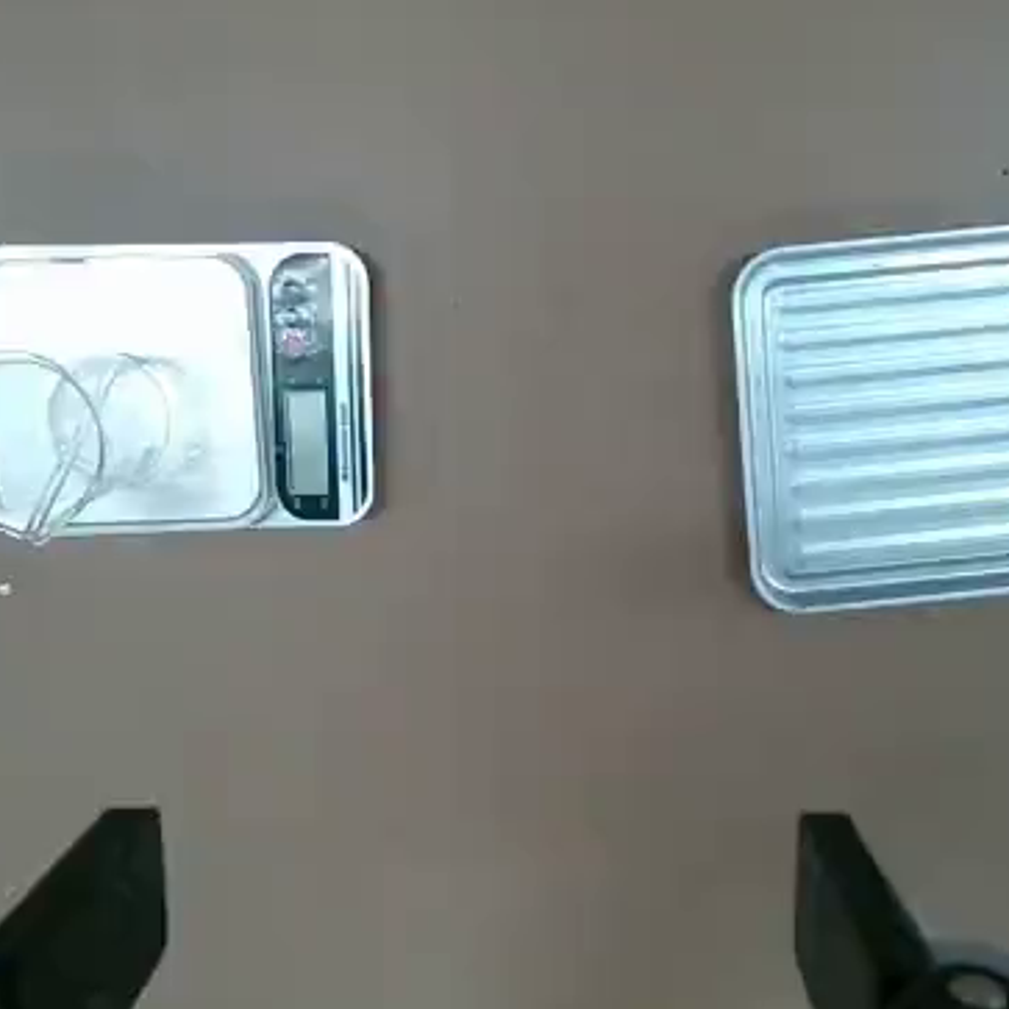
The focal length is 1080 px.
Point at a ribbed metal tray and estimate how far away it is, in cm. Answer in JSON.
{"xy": [974, 407], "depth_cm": 58.7}
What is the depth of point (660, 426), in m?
0.588
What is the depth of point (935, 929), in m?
0.634
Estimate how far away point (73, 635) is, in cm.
60.0
